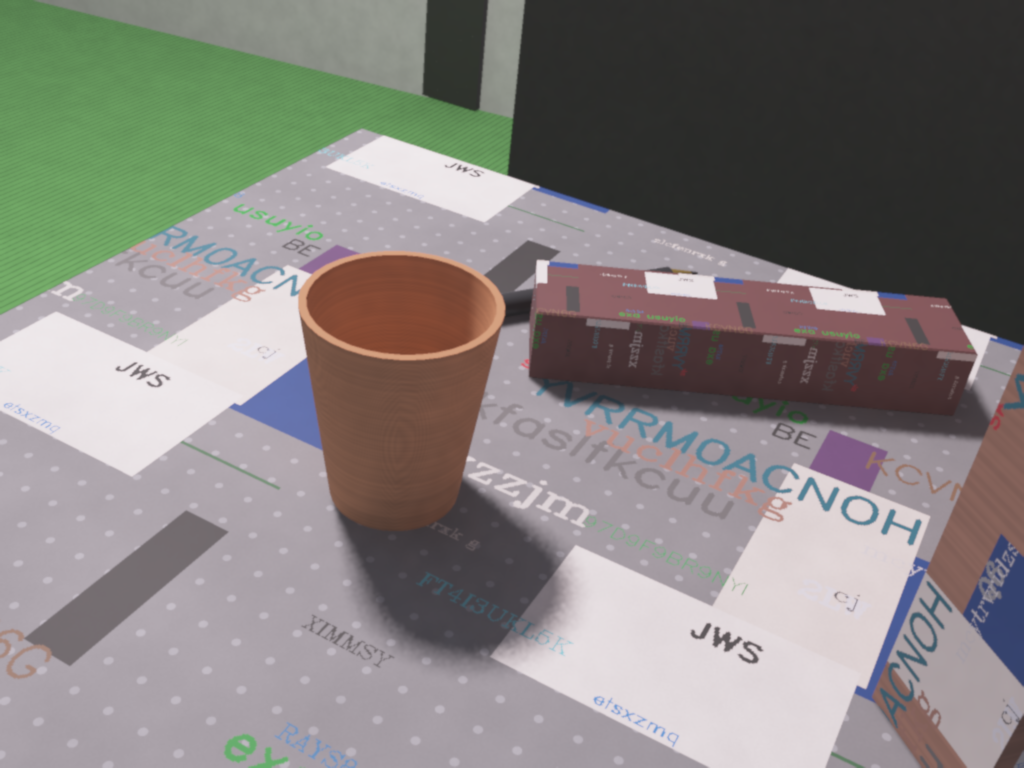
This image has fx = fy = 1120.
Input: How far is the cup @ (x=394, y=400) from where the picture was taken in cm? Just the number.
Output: 38.9
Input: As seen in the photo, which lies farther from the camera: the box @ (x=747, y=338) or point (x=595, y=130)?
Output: point (x=595, y=130)
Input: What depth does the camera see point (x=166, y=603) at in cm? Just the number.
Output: 39.6
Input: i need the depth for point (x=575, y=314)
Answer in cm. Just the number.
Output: 51.0
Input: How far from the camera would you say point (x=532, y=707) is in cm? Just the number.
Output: 37.4
